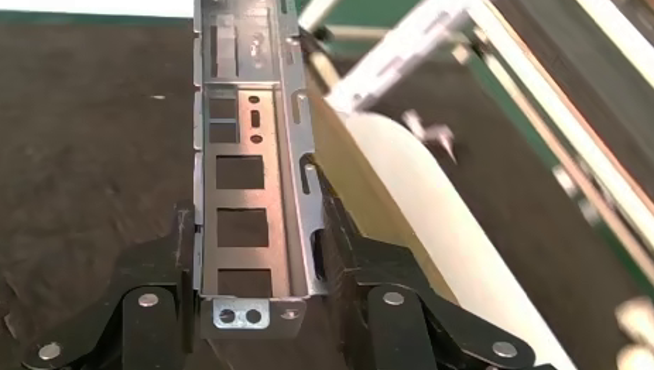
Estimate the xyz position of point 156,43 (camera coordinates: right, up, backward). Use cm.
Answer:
(-9.2, 7.6, -32.3)

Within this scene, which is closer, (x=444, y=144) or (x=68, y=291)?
(x=68, y=291)

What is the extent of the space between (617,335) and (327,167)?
114.9cm

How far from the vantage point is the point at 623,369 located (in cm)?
122.7

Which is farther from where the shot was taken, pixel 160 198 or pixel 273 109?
pixel 160 198

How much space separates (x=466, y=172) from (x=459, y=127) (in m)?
0.150

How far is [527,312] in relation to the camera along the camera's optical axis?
466 mm

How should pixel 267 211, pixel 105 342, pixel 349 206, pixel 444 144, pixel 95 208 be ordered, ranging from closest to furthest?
1. pixel 105 342
2. pixel 267 211
3. pixel 95 208
4. pixel 349 206
5. pixel 444 144

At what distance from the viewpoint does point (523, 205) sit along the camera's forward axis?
1.389 m

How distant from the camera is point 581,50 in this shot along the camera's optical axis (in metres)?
0.897

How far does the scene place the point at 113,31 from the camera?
1.015 ft

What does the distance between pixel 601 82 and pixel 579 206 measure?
75.6cm

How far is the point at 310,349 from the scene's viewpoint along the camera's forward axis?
269mm

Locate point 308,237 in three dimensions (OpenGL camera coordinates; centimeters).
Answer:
(-0.5, -1.4, -16.1)

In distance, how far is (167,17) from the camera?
0.345 m

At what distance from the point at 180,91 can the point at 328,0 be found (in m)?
0.910

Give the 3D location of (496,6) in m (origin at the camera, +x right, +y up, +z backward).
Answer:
(0.229, 0.247, -0.916)

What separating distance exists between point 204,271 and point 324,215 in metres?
0.035

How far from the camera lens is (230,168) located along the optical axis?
0.176 m

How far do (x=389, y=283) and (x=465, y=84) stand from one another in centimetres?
153.8

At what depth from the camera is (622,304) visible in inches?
54.54

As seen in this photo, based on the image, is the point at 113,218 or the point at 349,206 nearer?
the point at 113,218

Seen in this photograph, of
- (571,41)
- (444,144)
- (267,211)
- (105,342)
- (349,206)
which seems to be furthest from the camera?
(444,144)
